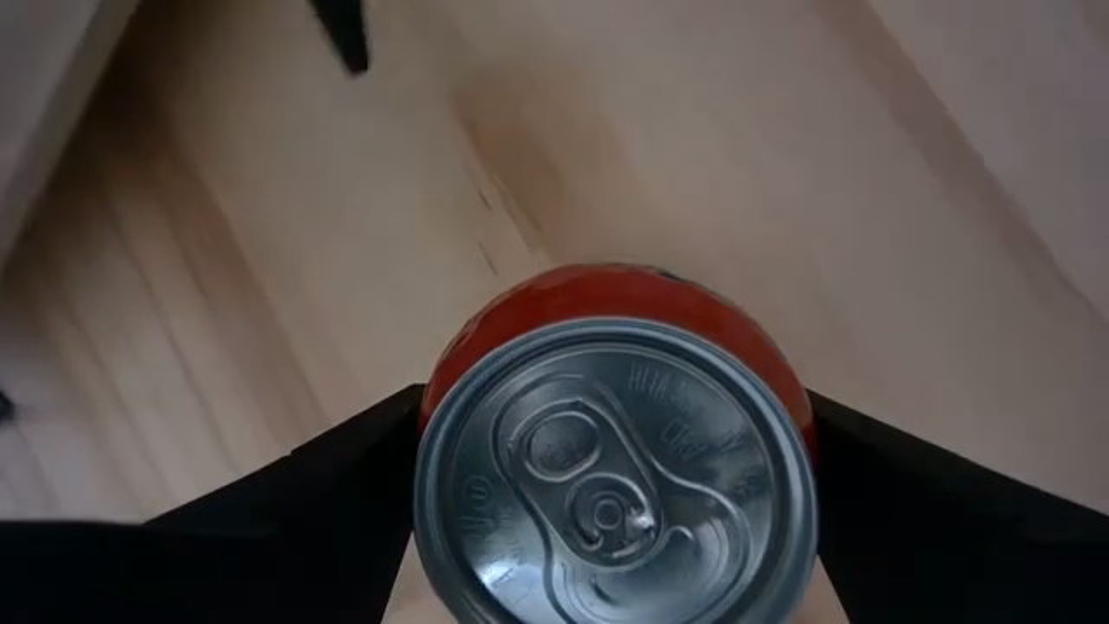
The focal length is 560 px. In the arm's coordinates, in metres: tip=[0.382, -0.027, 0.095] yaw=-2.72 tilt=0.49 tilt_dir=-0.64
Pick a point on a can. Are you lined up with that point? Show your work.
Can: at (617, 491)
Going straight down, the gripper lands at: (609, 414)
Error right in the image ≈ 0.006 m
Error up in the image ≈ -0.008 m
Image right, in the arm's axes = (cos(yaw), sin(yaw)) = (cos(-2.72), sin(-2.72)) = (-0.912, -0.409)
Image up, in the arm's axes = (-sin(yaw), cos(yaw)) = (0.409, -0.912)
Move = error right · image right + error up · image up = 0.006 · (-0.912, -0.409) + (-0.008) · (0.409, -0.912) = (-0.009, 0.005) m
Target = tip + move = (0.382, -0.027) + (-0.009, 0.005) = (0.373, -0.022) m
Length of the move = √((-0.009)² + 0.005²) = 0.010 m
Lined up (within 0.02 m)? 0.010 < 0.02, so yes
